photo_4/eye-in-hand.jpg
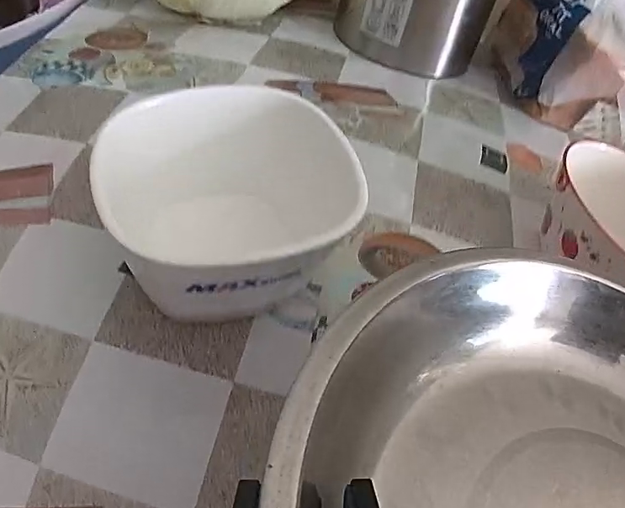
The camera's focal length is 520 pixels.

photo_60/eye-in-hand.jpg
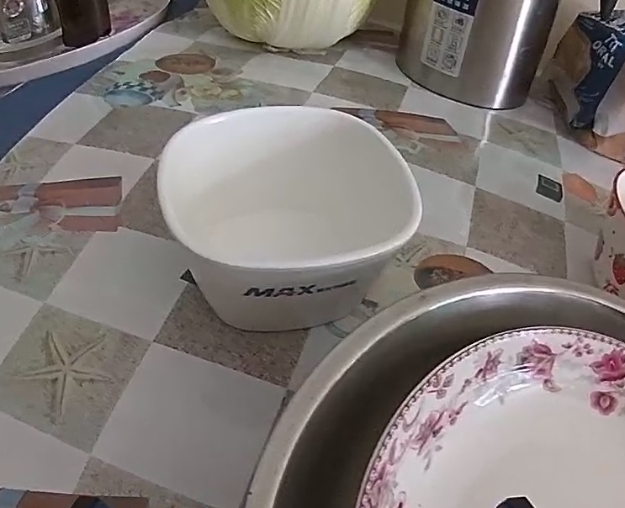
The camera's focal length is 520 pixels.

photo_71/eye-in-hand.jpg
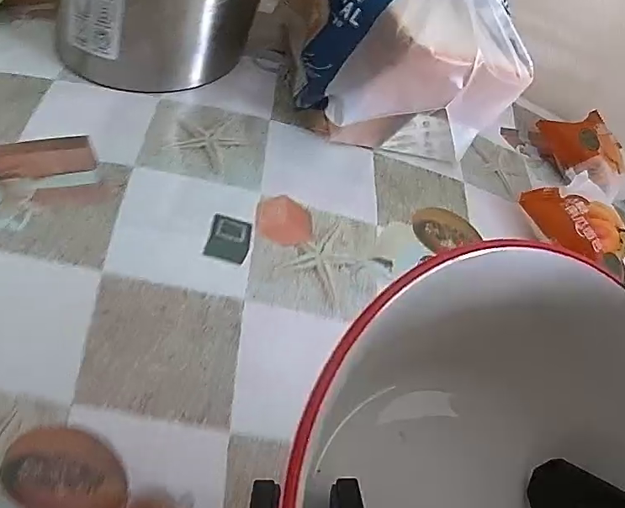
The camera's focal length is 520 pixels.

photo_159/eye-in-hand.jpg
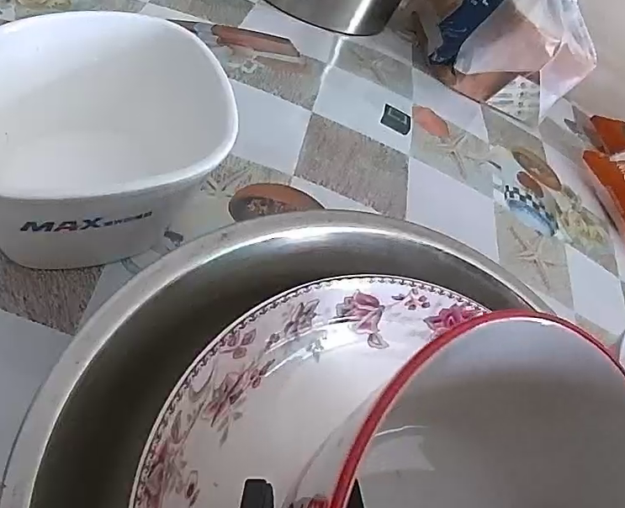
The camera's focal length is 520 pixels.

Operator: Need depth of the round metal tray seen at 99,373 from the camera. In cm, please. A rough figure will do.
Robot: Approximately 12 centimetres
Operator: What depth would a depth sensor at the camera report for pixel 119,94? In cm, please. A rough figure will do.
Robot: Approximately 22 centimetres
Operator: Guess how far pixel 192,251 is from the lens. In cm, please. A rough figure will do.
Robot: Approximately 15 centimetres
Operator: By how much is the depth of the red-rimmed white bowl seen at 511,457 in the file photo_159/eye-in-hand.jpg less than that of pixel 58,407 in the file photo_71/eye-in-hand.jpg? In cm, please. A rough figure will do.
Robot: 4 centimetres
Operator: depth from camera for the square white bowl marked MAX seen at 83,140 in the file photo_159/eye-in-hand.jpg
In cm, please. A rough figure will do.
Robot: Approximately 23 centimetres
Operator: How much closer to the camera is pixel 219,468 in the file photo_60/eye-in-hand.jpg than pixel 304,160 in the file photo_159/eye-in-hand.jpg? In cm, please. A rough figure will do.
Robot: 9 centimetres
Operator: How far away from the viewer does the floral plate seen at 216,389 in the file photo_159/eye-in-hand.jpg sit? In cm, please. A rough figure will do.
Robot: Approximately 14 centimetres
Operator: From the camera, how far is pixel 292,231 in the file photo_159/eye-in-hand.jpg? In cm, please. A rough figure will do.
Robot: Approximately 17 centimetres
